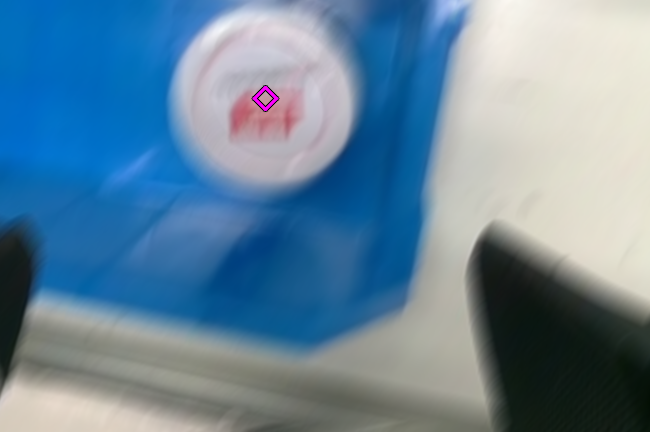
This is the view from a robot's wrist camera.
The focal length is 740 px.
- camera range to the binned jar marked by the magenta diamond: 24.1 centimetres.
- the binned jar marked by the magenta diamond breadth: 6.1 centimetres.
